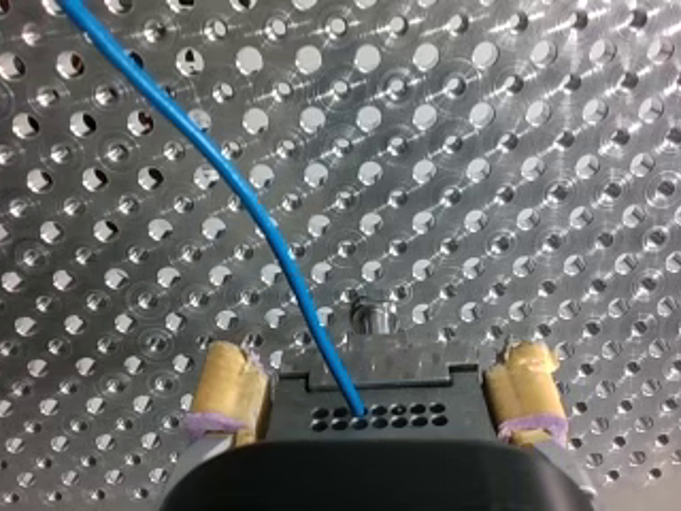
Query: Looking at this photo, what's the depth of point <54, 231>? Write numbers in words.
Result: Twenty-five centimetres.
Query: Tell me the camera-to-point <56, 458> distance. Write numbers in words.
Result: Twenty-nine centimetres.
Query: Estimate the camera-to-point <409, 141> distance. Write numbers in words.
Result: Twenty-three centimetres.
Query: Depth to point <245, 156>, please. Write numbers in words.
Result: Twenty-three centimetres.
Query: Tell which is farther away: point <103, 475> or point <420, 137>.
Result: Point <103, 475>.
